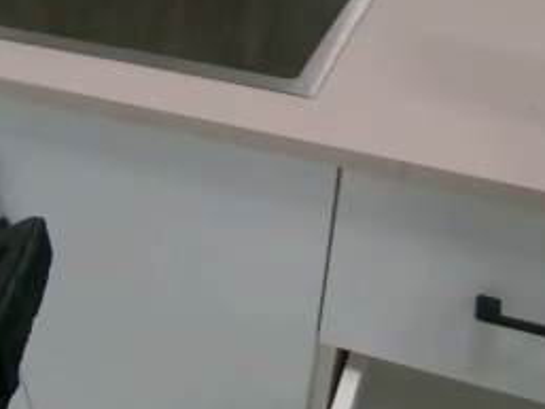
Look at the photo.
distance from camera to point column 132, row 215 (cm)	66.7
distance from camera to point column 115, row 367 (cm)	80.7
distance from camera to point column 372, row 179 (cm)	57.2
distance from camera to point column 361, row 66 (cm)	67.1
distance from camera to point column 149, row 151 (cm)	61.8
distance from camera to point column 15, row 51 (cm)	65.2
